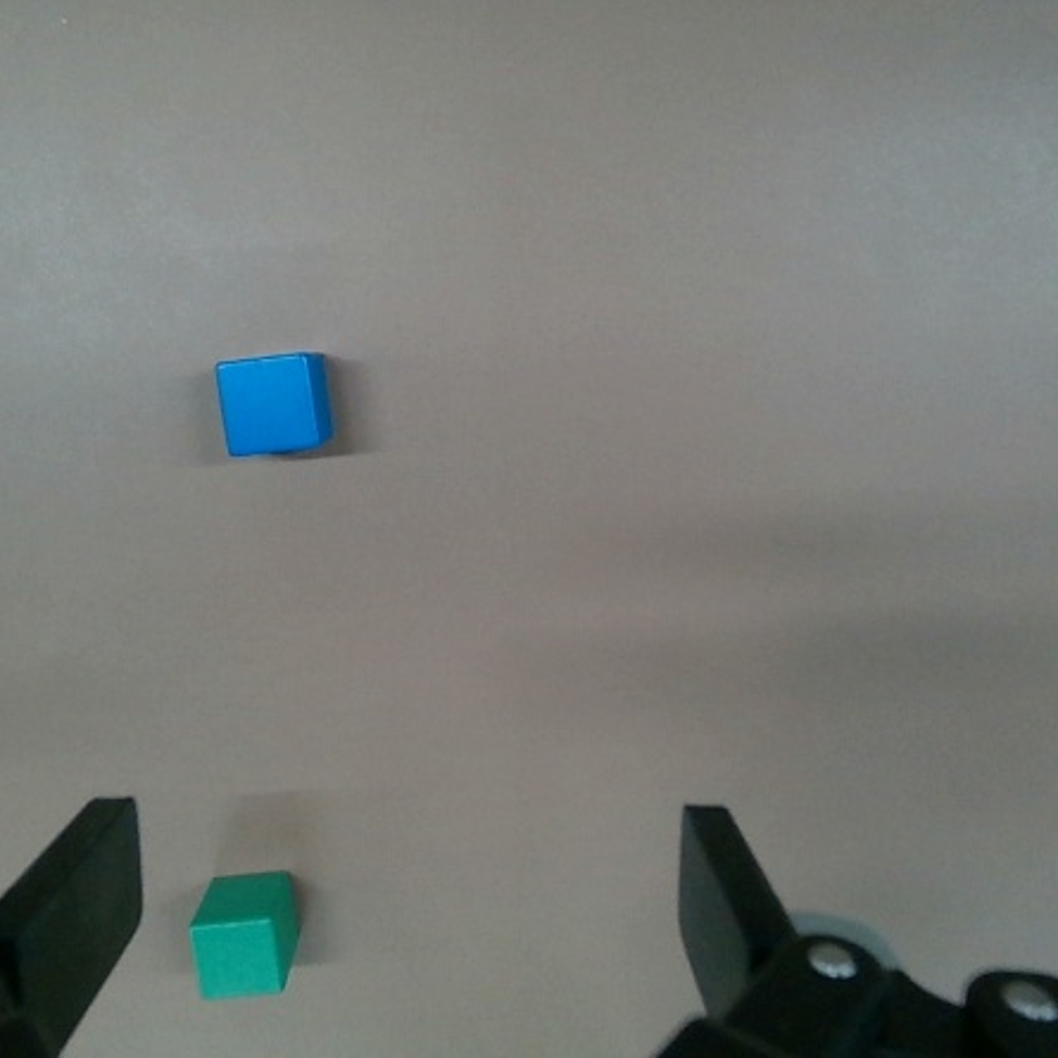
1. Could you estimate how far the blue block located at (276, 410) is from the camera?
About 18.9 inches.
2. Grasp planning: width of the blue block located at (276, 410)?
About 2.2 inches.
